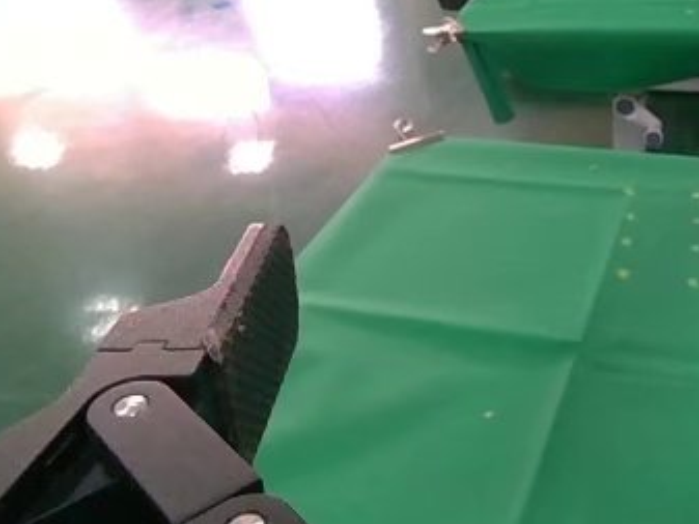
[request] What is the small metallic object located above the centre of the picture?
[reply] A metal binder clip
[request] Are the camera and pixel 463,409 separated by more than 420mm? Format: JSON
[reply] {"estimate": true}
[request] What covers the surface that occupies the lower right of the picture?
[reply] A green cloth
[request] Give me the depth of pixel 467,518. I need it in mm. Format: JSON
[reply] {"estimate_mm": 681}
[request] distance pixel 619,489 and the green cloth seen at 577,380
I need it in mm. Format: JSON
[reply] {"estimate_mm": 121}
[request] Could you estimate how far the green cloth seen at 577,380 is from the camera, in mm? Format: JSON
[reply] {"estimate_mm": 778}
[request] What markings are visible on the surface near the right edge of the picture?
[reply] Small yellowish spots are arranged in roughly vertical rows.
